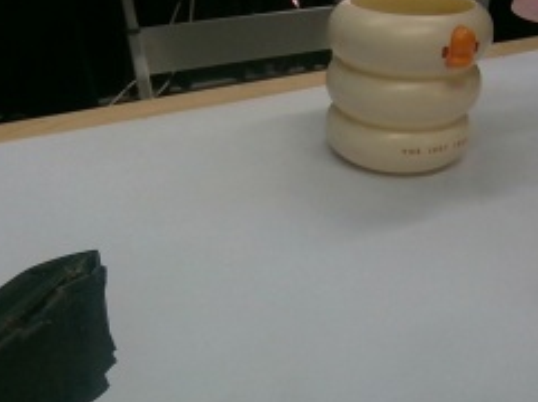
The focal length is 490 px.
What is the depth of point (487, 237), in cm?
27.4
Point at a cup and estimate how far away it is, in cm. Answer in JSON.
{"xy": [409, 36], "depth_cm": 27.2}
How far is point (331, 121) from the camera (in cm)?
34.0
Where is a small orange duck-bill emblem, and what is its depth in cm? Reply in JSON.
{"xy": [458, 54], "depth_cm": 27.4}
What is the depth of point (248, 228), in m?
0.282
